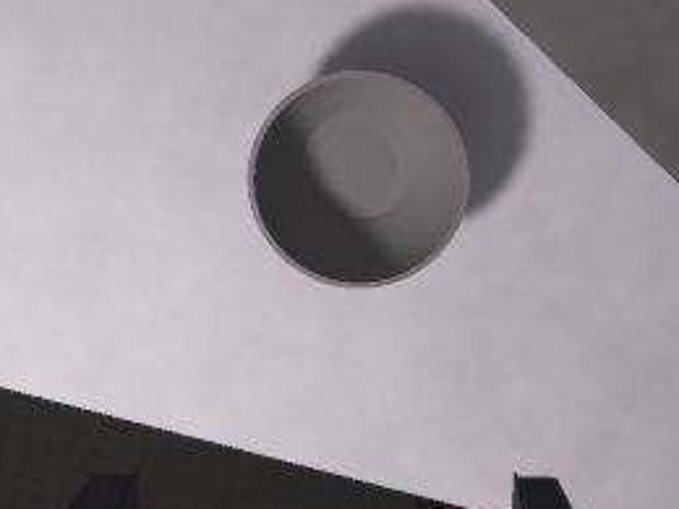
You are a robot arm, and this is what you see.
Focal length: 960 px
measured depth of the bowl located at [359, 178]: 48.7 centimetres
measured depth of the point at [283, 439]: 53.8 centimetres
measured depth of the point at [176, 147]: 48.8 centimetres
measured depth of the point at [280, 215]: 47.4 centimetres
